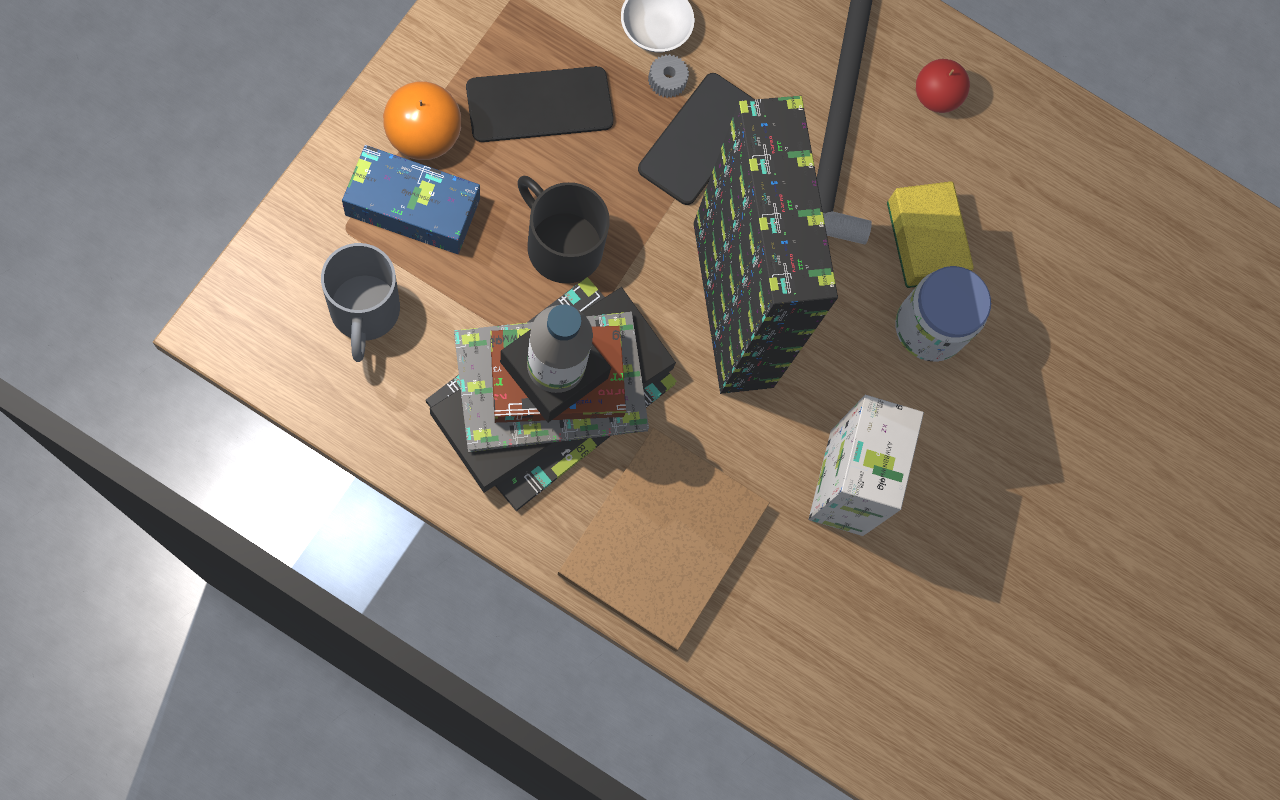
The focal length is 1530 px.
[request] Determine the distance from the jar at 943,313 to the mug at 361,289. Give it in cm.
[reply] Roughly 61 cm
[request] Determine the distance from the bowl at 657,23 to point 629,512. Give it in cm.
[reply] Roughly 57 cm
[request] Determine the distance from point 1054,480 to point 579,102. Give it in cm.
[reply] Roughly 66 cm
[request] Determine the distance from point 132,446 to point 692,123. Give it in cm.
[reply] Roughly 123 cm
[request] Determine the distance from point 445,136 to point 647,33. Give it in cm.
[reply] Roughly 28 cm
